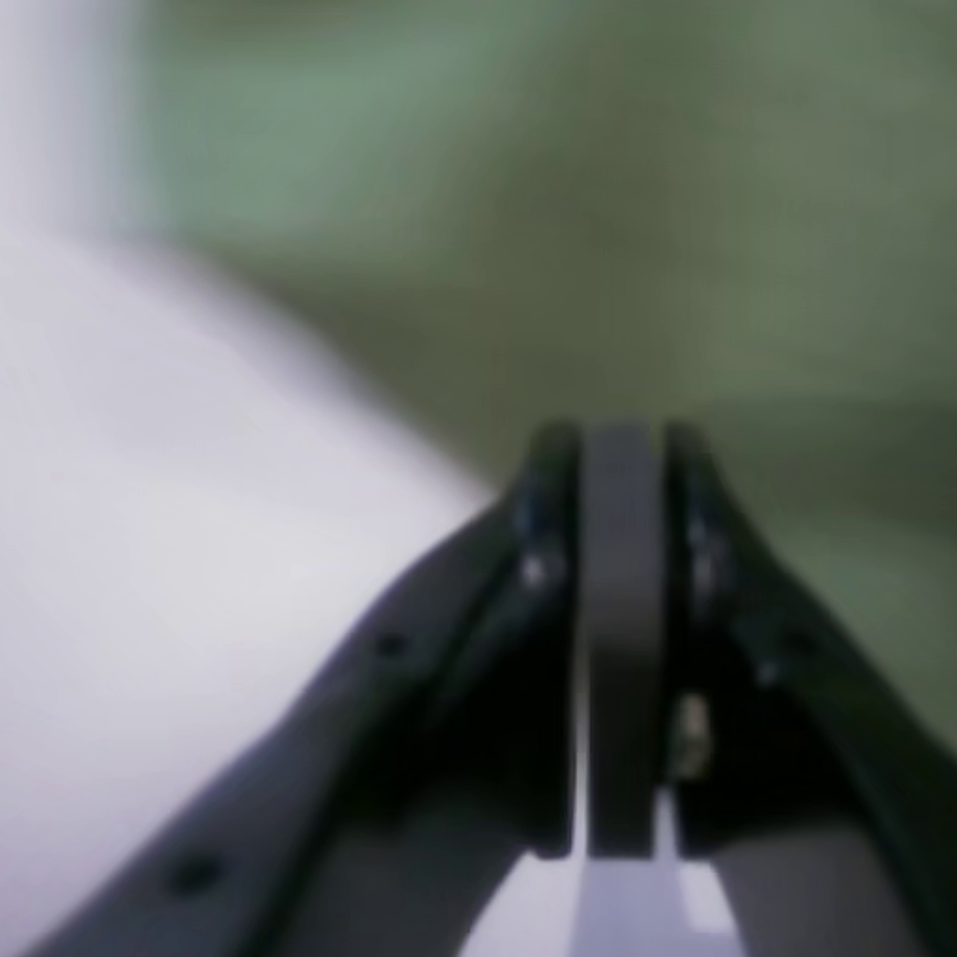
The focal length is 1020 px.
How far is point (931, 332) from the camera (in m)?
0.148
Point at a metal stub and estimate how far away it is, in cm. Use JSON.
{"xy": [618, 605], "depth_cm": 9.6}
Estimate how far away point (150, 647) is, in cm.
17.7
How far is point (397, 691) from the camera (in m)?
0.080
